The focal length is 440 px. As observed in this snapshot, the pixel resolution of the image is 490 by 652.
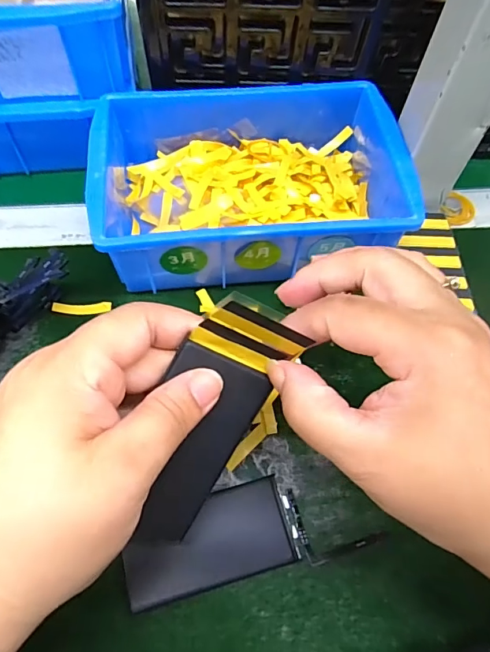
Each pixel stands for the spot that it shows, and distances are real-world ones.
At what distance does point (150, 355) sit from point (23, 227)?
21.9 centimetres

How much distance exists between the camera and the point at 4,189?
1.179ft

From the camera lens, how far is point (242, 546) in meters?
0.227

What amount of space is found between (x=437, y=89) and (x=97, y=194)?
0.205 metres

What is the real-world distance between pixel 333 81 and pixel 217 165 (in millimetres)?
101

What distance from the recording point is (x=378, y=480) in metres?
0.147

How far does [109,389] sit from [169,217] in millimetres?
195

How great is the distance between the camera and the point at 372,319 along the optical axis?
15.1 centimetres

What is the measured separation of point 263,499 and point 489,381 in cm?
14.1

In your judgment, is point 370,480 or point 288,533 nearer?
point 370,480

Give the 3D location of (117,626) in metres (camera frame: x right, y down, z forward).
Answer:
(-0.060, 0.140, 0.207)

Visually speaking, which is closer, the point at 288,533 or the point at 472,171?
the point at 288,533

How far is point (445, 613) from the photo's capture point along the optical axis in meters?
0.213

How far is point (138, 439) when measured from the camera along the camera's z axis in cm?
14.1

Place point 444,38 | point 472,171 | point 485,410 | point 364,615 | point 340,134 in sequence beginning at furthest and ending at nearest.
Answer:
point 472,171 → point 340,134 → point 444,38 → point 364,615 → point 485,410

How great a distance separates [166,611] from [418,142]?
29.8 cm

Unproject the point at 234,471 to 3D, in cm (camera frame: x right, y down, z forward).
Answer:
(-0.6, 8.1, 24.6)

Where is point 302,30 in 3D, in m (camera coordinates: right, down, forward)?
(0.037, -0.190, 0.284)

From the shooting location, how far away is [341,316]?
0.518 ft

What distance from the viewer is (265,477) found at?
245 mm

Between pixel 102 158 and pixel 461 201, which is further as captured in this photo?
pixel 461 201

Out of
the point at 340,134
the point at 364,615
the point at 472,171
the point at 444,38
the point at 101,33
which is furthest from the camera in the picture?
the point at 472,171

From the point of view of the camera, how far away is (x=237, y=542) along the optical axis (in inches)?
8.96
